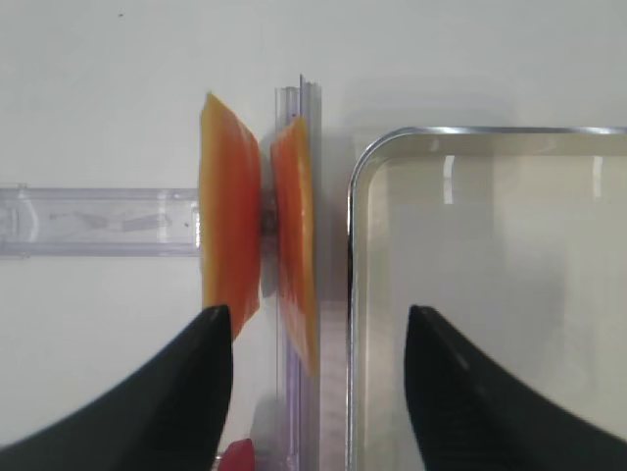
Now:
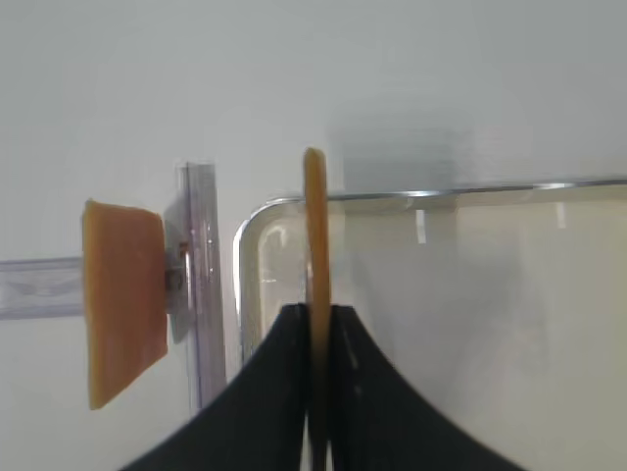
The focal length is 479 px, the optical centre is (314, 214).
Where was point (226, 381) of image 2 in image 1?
[319, 346]
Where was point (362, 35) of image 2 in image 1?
out of view
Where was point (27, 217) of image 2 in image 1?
[101, 138]
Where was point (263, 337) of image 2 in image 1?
[365, 298]
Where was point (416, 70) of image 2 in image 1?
out of view
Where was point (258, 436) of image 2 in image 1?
on the gripper
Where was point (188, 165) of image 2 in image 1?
[291, 88]
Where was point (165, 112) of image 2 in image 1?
[268, 21]
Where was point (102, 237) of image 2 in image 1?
[222, 142]
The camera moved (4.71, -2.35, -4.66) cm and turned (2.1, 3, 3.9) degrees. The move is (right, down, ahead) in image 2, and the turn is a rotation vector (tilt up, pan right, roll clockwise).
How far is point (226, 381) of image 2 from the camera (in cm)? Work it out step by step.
In image 1: (319, 346)
Lens distortion: small
Corrected for the turn = (319, 346) rotated by (-2.1, -3, -3.9) degrees = (304, 365)
Parallax in x = 304 − 226 = 78 px
Pixels from centre = 304 − 314 = -10 px
Depth = (focal length × move right − pixels from centre × move ahead) / parallax = (479 × 4.71 − (-10) × (-4.66)) / 78 = (2256.09 − 46.6) / 78 = 2209.49 / 78 = 28.3 cm
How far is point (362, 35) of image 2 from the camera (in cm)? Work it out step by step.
In image 1: out of view, so can't triangulate
Depth ≈ 28.3 cm
